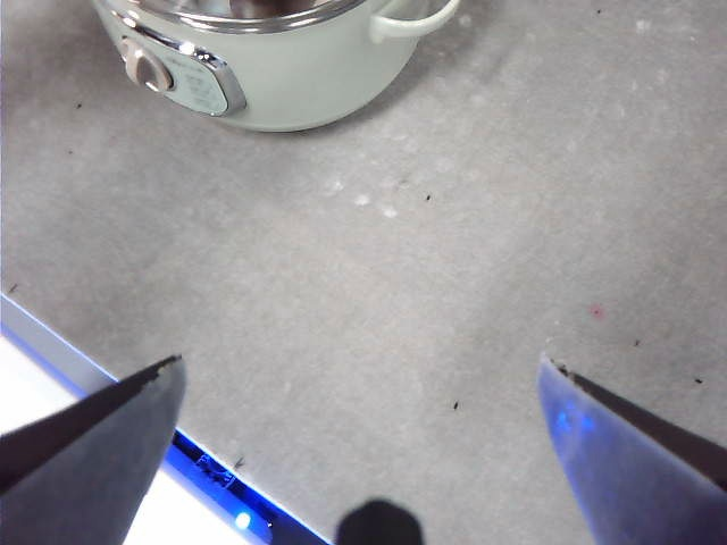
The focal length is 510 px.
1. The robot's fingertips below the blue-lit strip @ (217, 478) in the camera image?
no
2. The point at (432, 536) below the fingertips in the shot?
yes
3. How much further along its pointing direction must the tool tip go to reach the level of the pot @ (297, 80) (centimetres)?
25.8 centimetres
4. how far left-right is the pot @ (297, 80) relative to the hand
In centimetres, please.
left by 5.1 centimetres
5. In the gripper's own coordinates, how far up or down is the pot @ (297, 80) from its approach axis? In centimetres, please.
up by 6.7 centimetres
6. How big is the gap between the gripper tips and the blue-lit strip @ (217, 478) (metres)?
0.080 metres
